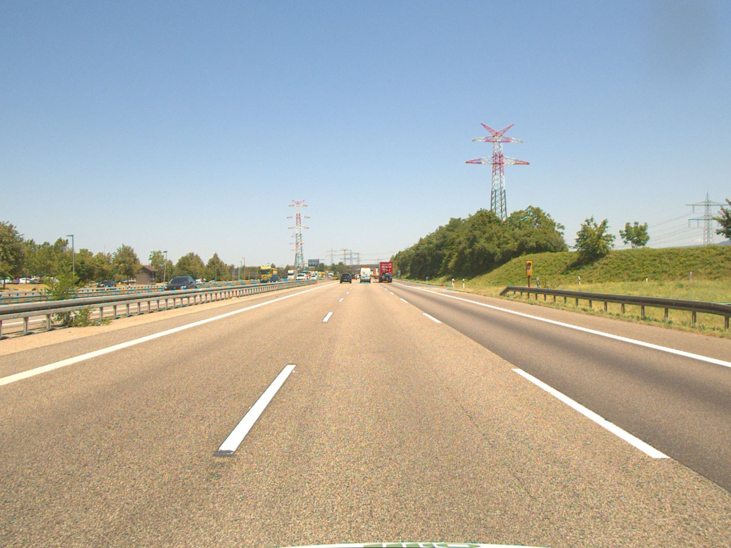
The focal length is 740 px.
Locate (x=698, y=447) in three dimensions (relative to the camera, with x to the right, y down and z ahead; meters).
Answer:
(3.02, 1.50, 6.61)

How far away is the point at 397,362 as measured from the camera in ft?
41.9

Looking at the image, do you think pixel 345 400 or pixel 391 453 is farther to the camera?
pixel 345 400

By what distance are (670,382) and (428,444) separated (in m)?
5.42

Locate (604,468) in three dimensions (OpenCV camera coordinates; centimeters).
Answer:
(191, 149, 586)

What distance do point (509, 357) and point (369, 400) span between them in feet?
17.8

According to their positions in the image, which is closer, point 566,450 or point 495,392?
point 566,450

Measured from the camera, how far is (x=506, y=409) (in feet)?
27.7

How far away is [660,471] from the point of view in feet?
19.0

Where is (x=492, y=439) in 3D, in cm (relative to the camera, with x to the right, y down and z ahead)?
(119, 149, 693)

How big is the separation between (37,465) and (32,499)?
0.95 metres

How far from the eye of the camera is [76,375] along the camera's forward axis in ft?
35.9

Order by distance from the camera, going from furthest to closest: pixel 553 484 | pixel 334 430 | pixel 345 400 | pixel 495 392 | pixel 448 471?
pixel 495 392
pixel 345 400
pixel 334 430
pixel 448 471
pixel 553 484

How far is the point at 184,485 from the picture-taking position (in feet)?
17.6

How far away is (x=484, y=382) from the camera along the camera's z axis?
10.6m

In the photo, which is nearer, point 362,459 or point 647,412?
point 362,459

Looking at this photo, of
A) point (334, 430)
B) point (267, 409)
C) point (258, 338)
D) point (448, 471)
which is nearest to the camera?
point (448, 471)

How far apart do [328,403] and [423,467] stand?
291 centimetres

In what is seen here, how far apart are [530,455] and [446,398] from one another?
287 cm

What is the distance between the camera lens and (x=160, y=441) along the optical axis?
22.2 feet

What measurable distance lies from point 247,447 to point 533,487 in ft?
8.60

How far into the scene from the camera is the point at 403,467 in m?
5.86

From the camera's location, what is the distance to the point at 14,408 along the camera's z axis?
8.35 m
